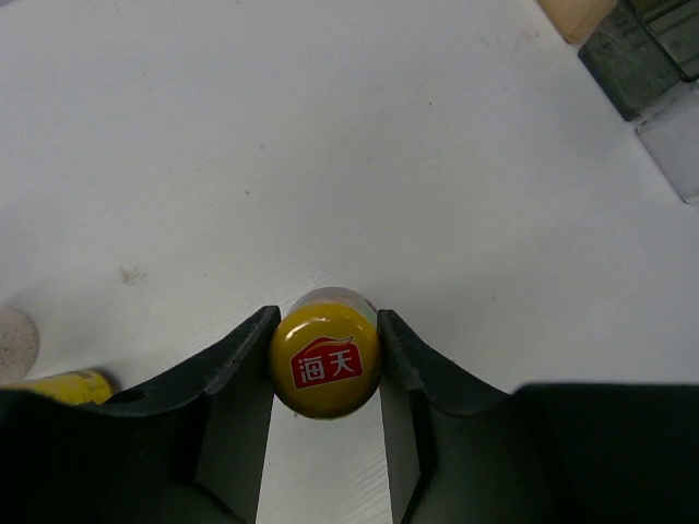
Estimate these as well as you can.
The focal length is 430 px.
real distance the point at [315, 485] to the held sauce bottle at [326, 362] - 8.5 in
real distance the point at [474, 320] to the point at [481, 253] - 2.0 in
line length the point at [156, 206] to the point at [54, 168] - 3.5 in
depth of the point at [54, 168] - 12.9 in
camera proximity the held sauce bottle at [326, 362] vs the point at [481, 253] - the held sauce bottle at [326, 362]
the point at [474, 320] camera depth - 12.3 in
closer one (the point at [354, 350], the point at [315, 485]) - the point at [354, 350]
